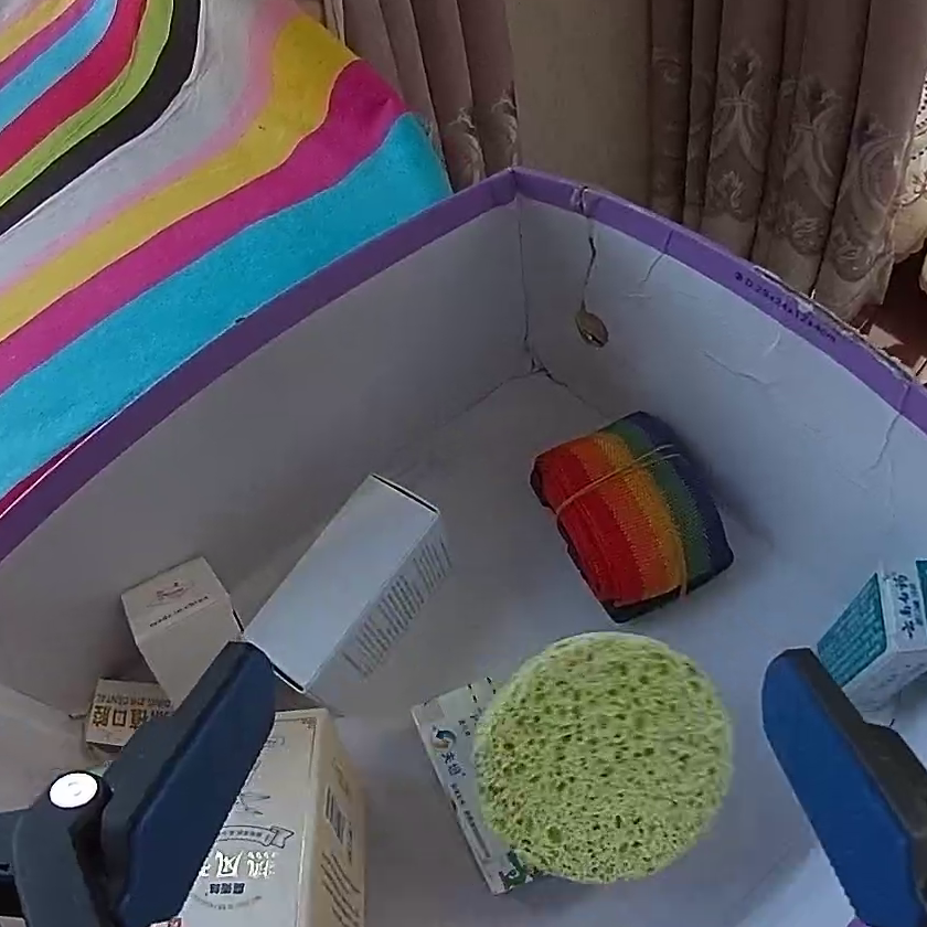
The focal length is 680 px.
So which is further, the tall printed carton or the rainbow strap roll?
The rainbow strap roll.
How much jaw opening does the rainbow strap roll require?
63 millimeters.
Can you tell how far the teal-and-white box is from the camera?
188 millimeters.
